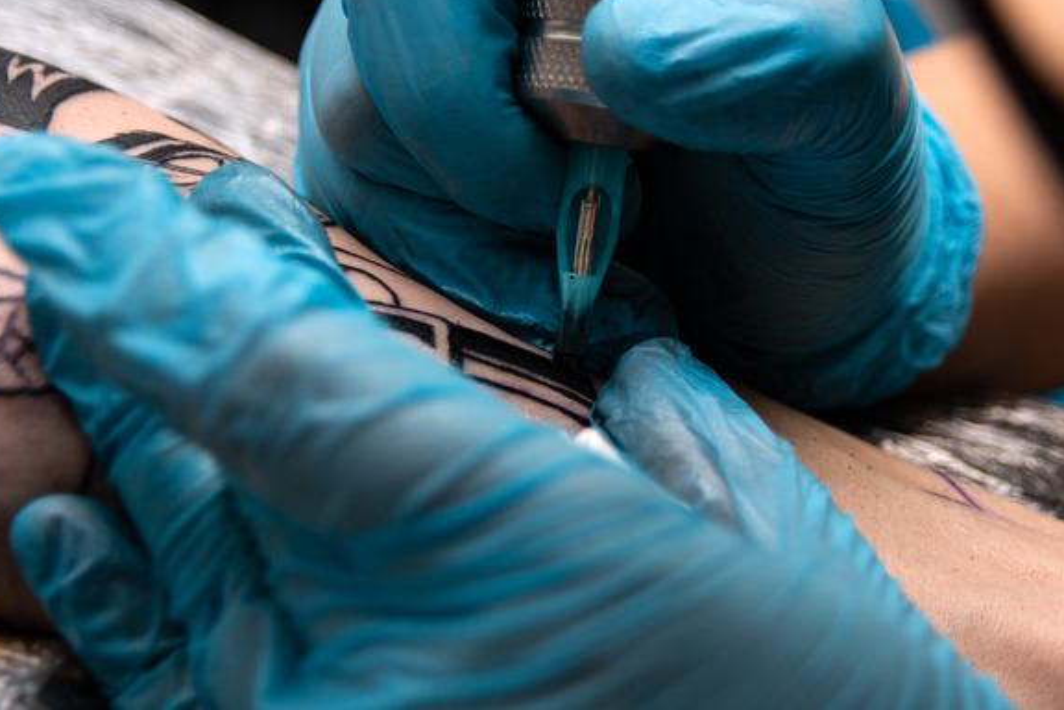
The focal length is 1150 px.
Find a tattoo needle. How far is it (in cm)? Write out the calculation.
Pixel: (586, 239)
Opposite edges: (568, 368), (599, 145)
Apparent size = sqrt((599 - 568)^2 + (368 - 145)^2) = 225 px
Real size: about 3.2 cm
Depth = focal length * real size / apparent size = 1150 * 3.2 / 225 = 16.4 cm
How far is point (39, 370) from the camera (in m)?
0.139
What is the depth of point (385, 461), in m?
0.103
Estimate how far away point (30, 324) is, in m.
0.140
